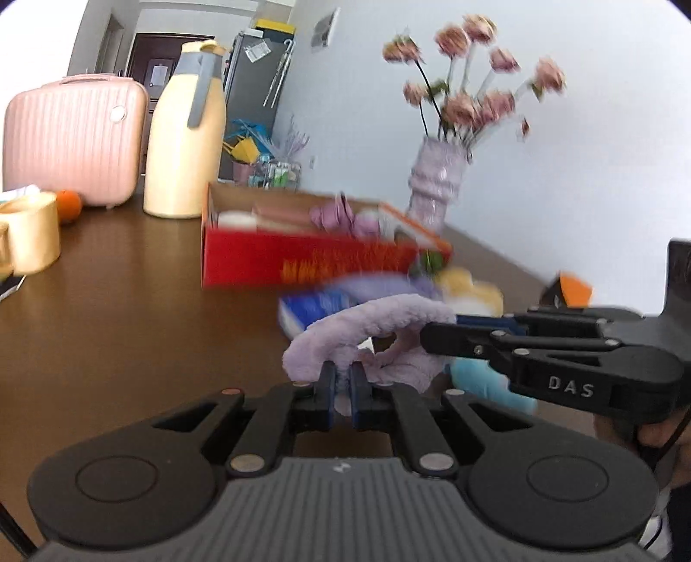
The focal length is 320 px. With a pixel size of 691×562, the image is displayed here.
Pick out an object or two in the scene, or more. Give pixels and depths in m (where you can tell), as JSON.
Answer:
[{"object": "blue pack", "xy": [311, 309], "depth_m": 0.291}, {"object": "lilac vase", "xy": [436, 182], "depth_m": 0.741}, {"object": "yellow jug", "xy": [186, 143], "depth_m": 0.440}, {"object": "fluffy lilac cloth", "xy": [367, 320], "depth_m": 0.150}, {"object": "pink case", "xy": [74, 138]}, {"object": "open red box", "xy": [302, 260], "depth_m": 0.365}]

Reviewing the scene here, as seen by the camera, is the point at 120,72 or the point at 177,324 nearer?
the point at 177,324

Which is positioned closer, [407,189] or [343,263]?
[343,263]

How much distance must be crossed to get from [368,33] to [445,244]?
5.408 ft

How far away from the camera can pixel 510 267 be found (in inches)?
28.68

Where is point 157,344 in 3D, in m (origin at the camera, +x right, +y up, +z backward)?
(-0.154, -0.046, -0.233)

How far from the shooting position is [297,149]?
7.406 ft

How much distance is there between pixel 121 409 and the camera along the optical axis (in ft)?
0.551

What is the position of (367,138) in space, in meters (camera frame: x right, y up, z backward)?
(0.118, 0.729, -1.445)

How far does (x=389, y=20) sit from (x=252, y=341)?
1.718 meters

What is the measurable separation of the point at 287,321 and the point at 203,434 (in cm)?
21.6

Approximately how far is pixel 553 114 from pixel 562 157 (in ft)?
0.422

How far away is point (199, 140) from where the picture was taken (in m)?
0.450

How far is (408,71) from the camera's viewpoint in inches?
45.19

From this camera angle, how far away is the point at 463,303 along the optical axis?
13.07 inches

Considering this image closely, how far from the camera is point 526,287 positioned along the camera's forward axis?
61.3 centimetres

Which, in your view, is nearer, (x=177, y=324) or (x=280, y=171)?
(x=177, y=324)

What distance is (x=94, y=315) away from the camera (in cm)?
23.4
